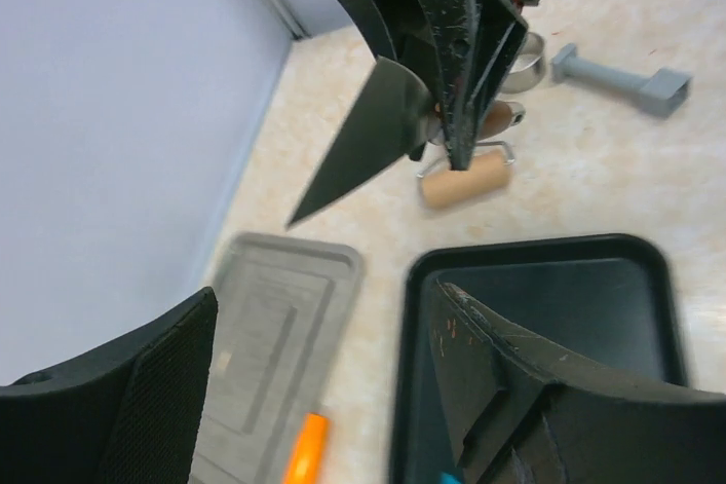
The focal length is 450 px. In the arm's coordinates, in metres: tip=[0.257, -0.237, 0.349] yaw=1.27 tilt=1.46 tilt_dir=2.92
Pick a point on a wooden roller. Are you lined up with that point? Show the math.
Wooden roller: at (450, 186)
Going straight down, the gripper lands at: (547, 431)
Offset right in the image ≈ -0.034 m
Offset up in the image ≈ 0.257 m
Image right, in the arm's axes = (cos(yaw), sin(yaw)) = (cos(1.27), sin(1.27)) = (0.296, 0.955)
Image up, in the arm's axes = (-sin(yaw), cos(yaw)) = (-0.955, 0.296)
Move = offset right * image right + offset up * image up = -0.034 * (0.296, 0.955) + 0.257 * (-0.955, 0.296) = (-0.255, 0.044) m
Goal = tip + move = (0.257, -0.237) + (-0.255, 0.044) = (0.002, -0.193) m
Length of the move = sqrt((-0.255)^2 + 0.044^2) = 0.259 m
Lined up (within 0.02 m)? 0.259 >= 0.02, so no
